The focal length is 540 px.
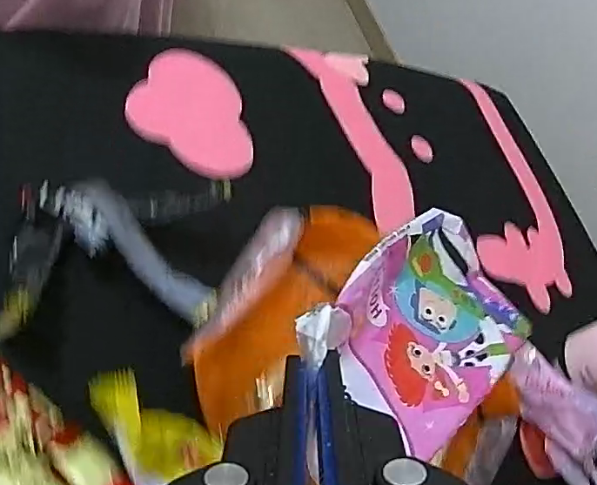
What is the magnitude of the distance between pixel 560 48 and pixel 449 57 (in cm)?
31.3

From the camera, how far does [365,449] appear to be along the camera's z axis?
0.09m

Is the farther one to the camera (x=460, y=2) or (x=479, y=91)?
(x=460, y=2)

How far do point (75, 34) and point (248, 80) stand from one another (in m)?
0.11

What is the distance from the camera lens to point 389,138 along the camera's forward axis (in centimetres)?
36.2

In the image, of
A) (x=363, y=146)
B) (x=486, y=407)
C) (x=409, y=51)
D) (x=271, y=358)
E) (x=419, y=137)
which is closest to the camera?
(x=271, y=358)

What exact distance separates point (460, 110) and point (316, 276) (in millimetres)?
275

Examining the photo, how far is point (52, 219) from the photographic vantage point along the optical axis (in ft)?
0.72

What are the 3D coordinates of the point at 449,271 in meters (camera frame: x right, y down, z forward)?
(0.047, 0.009, 0.162)

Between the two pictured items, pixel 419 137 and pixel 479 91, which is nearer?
pixel 419 137

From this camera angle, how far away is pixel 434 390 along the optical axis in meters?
0.14

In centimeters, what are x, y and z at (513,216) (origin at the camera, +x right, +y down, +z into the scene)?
(16.4, -2.0, 38.8)

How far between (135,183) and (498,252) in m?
0.24

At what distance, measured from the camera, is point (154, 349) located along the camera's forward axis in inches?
8.33

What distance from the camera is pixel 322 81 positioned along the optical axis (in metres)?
0.36

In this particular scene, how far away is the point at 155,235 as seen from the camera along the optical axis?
0.788 ft

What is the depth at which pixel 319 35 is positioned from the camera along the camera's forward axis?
4.282 feet

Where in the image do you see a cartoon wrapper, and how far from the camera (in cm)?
[432, 342], 14.9 cm
